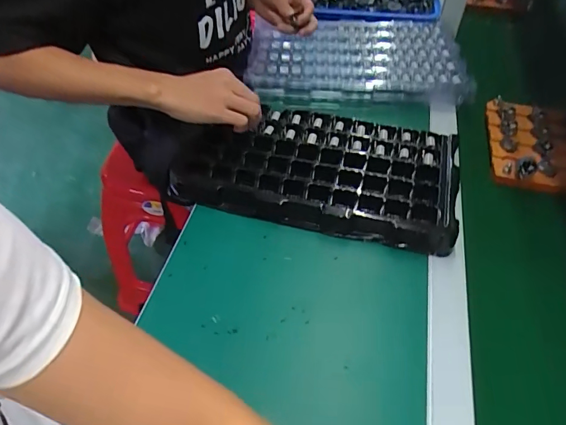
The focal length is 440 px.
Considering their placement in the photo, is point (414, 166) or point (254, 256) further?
point (414, 166)

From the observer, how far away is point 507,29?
3.368 ft

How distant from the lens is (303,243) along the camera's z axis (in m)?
0.53

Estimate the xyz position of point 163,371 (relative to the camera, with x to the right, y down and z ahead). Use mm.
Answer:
(-73, 96, 266)

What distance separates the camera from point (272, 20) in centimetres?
73.8

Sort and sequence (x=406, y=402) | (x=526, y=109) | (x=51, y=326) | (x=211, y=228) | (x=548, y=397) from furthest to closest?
(x=526, y=109)
(x=548, y=397)
(x=211, y=228)
(x=406, y=402)
(x=51, y=326)

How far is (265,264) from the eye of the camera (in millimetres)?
511

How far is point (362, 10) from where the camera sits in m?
0.87

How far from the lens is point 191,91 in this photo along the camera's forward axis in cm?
55.0

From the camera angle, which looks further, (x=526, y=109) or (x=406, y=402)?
(x=526, y=109)

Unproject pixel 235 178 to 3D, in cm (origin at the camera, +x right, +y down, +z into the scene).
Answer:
(-6.2, -4.4, 56.8)

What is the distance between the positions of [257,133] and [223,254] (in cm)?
19.7

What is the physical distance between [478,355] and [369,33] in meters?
0.57

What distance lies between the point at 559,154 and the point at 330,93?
1.114 ft

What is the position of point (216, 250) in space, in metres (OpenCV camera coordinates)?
(-0.079, 0.045, 0.519)

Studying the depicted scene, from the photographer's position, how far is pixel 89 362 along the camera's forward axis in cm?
24.0

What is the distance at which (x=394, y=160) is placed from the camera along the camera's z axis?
596 mm

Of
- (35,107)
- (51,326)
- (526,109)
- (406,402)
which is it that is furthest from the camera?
(35,107)

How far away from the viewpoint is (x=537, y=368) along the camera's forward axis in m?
0.60

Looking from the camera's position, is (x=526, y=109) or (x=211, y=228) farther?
(x=526, y=109)

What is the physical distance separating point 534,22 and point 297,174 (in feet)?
2.72

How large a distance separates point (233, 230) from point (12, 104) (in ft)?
4.23

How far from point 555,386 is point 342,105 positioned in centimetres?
50.2
